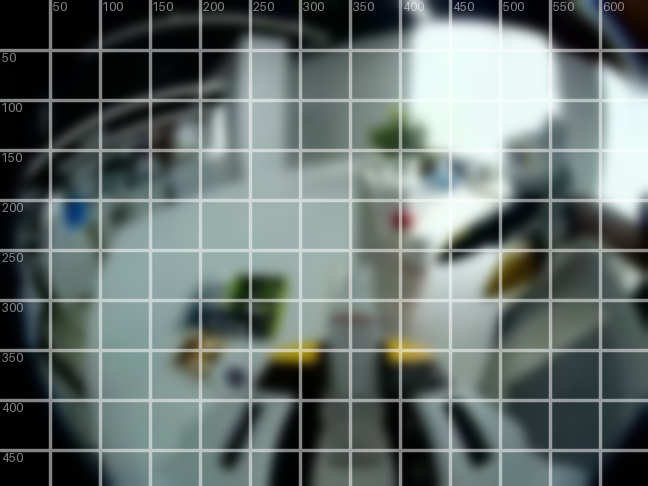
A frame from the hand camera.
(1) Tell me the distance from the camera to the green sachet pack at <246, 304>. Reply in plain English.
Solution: The estimated depth of the green sachet pack at <246, 304> from the camera is 27.2 cm.
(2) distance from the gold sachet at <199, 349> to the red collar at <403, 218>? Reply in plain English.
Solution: From the gold sachet at <199, 349> to the red collar at <403, 218> it is 28.3 cm.
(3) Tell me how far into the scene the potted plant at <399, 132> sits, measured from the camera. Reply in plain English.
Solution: The range from the camera to the potted plant at <399, 132> is 93.6 cm.
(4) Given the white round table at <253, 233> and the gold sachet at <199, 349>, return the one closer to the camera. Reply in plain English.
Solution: Comparing how far the white round table at <253, 233> and the gold sachet at <199, 349> are from the camera, the nearer is the gold sachet.
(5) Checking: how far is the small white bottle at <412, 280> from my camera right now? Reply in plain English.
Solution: The small white bottle at <412, 280> sits 21.6 cm from the camera.
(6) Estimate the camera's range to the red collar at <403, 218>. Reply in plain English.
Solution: From the viewpoint of this photo, the red collar at <403, 218> is 21.3 cm away.
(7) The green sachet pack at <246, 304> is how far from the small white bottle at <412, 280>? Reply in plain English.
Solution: The segment joining the small white bottle at <412, 280> and the green sachet pack at <246, 304> has a length of 22.0 cm.
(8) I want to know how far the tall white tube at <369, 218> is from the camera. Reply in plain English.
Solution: Looking through the camera, the tall white tube at <369, 218> is about 16.8 cm away.
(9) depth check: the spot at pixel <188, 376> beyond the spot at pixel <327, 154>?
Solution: No
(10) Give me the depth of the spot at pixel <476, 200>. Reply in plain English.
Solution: The camera is separated from the spot at pixel <476, 200> by 75.2 cm.
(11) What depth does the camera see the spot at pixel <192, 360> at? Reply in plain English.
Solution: The spot at pixel <192, 360> is at a depth of 18.1 cm.
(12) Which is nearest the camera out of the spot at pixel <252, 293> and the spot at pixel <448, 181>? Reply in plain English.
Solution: Out of the spot at pixel <252, 293> and the spot at pixel <448, 181>, closest to the camera is the spot at pixel <252, 293>.
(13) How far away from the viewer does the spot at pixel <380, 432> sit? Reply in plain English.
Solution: The photo places the spot at pixel <380, 432> at a depth of 6.9 cm.
